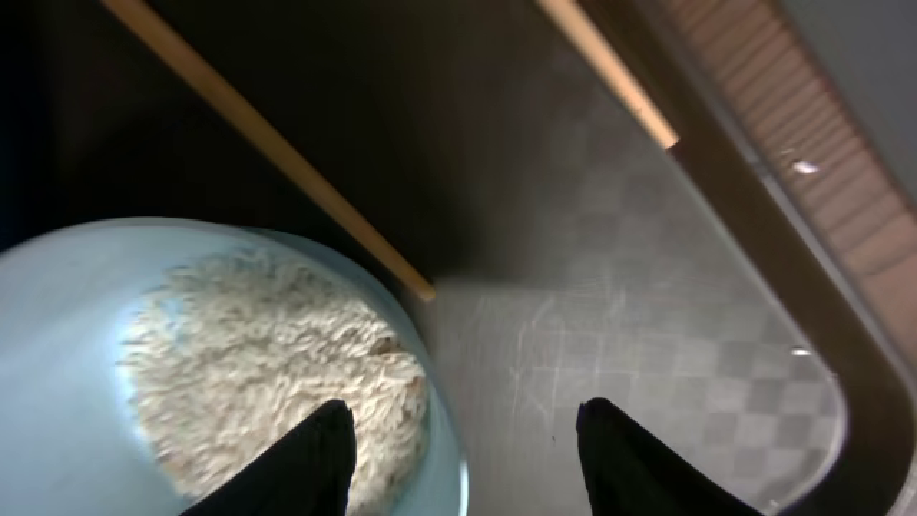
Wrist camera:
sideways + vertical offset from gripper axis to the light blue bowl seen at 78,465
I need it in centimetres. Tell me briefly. The gripper should go 10.4 centimetres left and 3.4 centimetres down.
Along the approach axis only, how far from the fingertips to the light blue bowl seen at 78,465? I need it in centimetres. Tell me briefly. The light blue bowl seen at 78,465: 1.7 centimetres.
